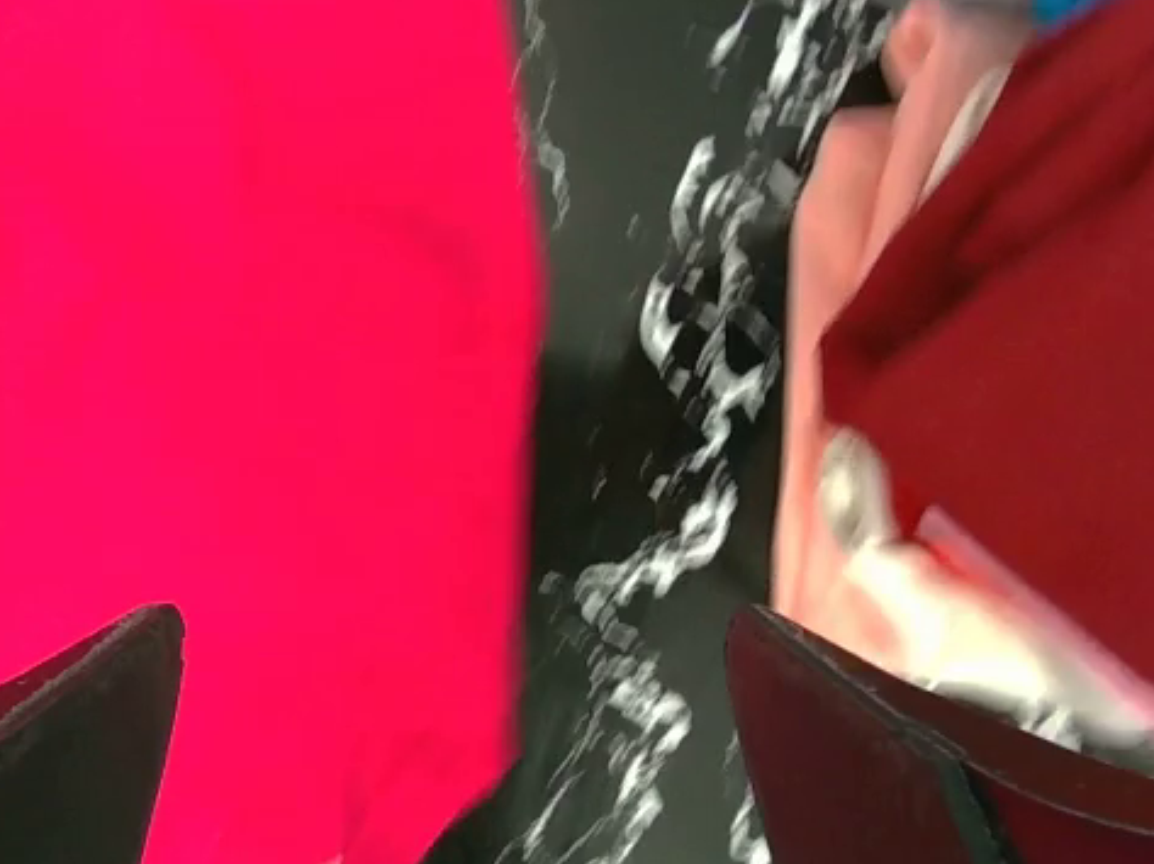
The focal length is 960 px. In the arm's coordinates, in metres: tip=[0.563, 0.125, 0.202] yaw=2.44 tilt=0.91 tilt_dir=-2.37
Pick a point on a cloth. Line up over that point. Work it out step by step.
Cloth: pixel (191, 349)
Where the gripper would land: (394, 583)
Gap right in the picture ≈ -0.065 m
Gap up in the picture ≈ 0.077 m
Picture right, in the arm's axes = (cos(yaw), sin(yaw)) = (cos(2.44), sin(2.44)) = (-0.764, 0.645)
Picture up, in the arm's axes = (-sin(yaw), cos(yaw)) = (-0.645, -0.764)
Move = gap right * picture right + gap up * picture up = -0.065 * (-0.764, 0.645) + 0.077 * (-0.645, -0.764) = (0.000, -0.101) m
Target = tip + move = (0.563, 0.125) + (0.000, -0.101) = (0.563, 0.024) m
Length of the move = sqrt(0.000^2 + (-0.101)^2) = 0.101 m
Lined up already (within 0.02 m)? 0.101 >= 0.02, so no
